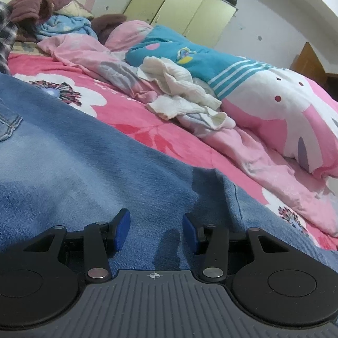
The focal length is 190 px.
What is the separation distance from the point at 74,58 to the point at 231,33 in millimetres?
2192

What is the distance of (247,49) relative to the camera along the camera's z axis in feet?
6.50

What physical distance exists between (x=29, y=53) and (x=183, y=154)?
0.62 m

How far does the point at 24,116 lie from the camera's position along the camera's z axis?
158mm

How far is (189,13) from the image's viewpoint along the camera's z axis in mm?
1528

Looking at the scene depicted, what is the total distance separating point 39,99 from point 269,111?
2.052 feet

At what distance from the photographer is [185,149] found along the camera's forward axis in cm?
39.1

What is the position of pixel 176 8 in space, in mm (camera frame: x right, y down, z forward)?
(113, -1631, 1489)

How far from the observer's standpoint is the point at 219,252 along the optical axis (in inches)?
2.87

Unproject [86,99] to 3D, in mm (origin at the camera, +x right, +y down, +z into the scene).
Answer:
(-166, -143, 353)

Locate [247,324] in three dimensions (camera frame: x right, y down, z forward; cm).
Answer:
(2.2, 4.2, 3.7)

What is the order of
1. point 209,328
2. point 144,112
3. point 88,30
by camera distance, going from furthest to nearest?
point 88,30 → point 144,112 → point 209,328

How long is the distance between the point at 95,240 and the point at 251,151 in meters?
0.51

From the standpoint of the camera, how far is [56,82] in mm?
348

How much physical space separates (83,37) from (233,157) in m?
0.72

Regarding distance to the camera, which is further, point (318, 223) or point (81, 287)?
point (318, 223)

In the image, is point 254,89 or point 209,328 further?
point 254,89

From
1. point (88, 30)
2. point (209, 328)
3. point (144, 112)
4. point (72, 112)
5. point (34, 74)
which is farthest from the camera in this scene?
point (88, 30)

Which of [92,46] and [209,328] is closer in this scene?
[209,328]

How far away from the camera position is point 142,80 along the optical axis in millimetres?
537

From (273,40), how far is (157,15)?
1508 mm

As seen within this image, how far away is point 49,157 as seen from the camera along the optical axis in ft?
0.46

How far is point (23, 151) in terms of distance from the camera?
0.412ft
